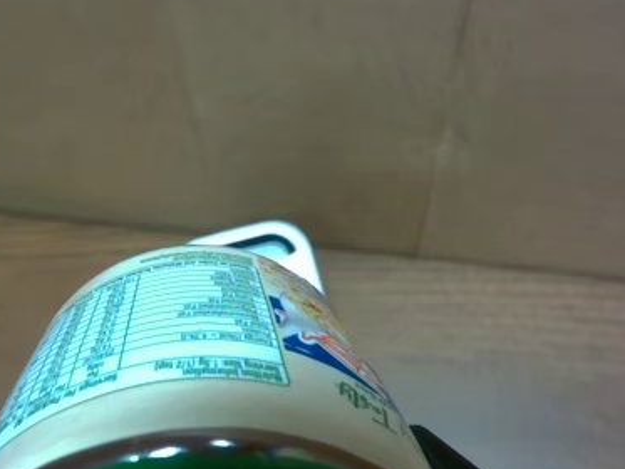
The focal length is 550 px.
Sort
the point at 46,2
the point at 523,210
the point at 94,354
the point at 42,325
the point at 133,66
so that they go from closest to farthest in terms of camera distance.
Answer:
the point at 94,354 → the point at 46,2 → the point at 133,66 → the point at 523,210 → the point at 42,325

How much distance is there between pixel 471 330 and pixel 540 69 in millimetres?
176

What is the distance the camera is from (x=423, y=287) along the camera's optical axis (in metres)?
0.406

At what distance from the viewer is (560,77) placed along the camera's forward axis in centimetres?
28.4

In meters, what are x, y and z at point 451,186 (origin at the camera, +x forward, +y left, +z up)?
(0.358, -0.084, 0.029)

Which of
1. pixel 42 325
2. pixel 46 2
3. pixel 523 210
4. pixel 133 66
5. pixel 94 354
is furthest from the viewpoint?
pixel 42 325

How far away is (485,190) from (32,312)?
0.343 m

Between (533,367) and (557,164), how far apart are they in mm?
129

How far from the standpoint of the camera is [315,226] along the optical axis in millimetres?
414

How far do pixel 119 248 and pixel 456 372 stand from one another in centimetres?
27.2

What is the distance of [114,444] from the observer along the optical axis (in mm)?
57

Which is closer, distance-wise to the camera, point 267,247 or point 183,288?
point 183,288

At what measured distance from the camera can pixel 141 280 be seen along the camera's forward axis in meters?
0.091

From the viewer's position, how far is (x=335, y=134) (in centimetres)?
33.5

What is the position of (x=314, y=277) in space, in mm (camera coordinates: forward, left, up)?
(322, 0, -25)

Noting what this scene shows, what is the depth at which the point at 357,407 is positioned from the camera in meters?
0.073

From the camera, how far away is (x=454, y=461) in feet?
0.268

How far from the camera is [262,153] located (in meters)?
0.358

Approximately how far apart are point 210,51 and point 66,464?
27.3 centimetres

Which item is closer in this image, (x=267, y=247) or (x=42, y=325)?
(x=267, y=247)

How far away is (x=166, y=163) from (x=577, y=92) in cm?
24.9

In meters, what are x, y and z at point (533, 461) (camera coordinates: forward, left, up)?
(0.337, -0.127, -0.133)

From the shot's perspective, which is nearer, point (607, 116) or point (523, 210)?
point (607, 116)
